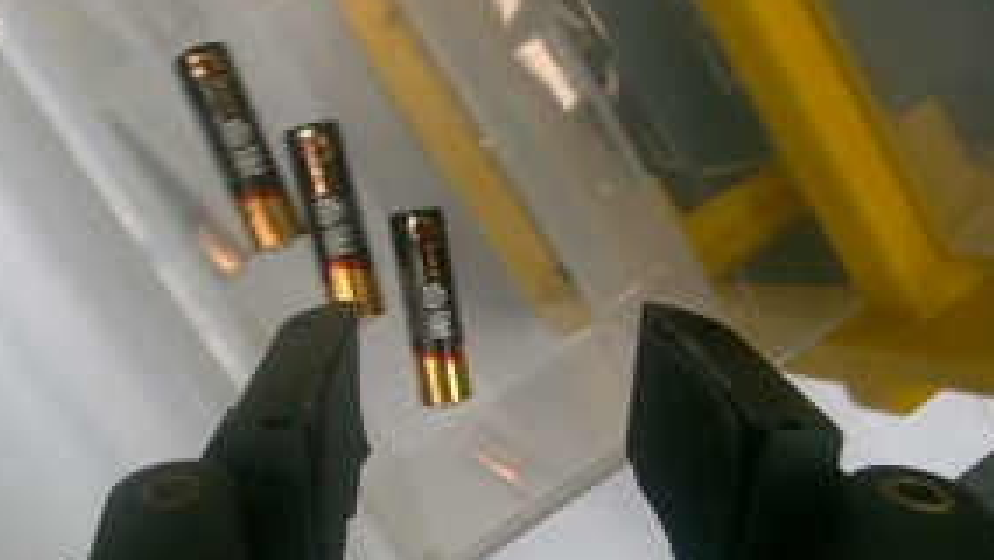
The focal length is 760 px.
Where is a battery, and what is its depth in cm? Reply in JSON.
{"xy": [208, 71], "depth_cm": 17.6}
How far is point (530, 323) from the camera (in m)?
0.330
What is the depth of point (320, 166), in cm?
17.8
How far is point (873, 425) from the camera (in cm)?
35.9
